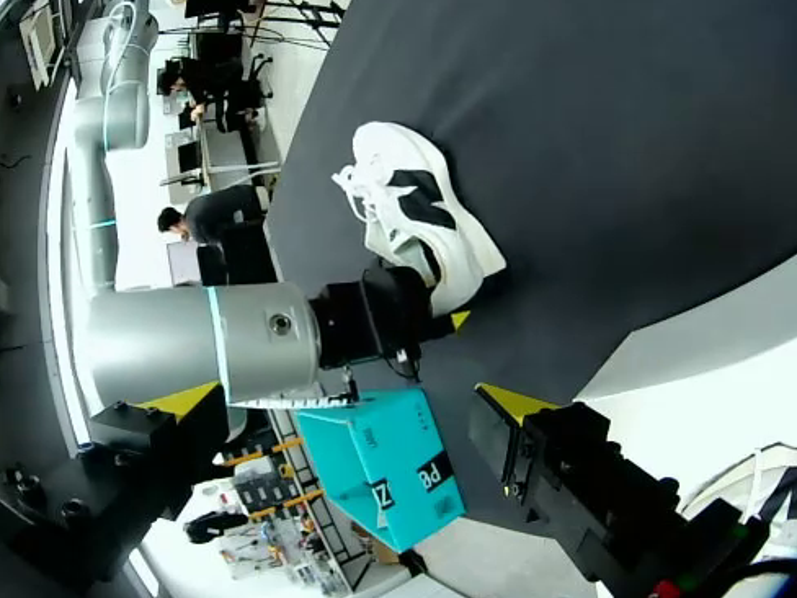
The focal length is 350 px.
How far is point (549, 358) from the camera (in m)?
0.343
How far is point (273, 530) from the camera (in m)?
2.512
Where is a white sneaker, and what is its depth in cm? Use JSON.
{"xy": [397, 178], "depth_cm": 42.2}
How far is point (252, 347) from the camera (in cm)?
23.2
